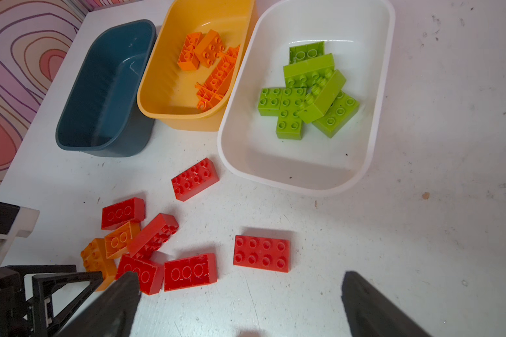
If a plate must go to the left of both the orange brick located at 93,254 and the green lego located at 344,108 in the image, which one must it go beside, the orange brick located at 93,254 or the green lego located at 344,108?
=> The orange brick
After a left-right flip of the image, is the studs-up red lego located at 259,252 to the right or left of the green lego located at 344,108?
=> Right
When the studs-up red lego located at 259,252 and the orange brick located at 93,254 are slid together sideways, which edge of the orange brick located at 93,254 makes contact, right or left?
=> Right
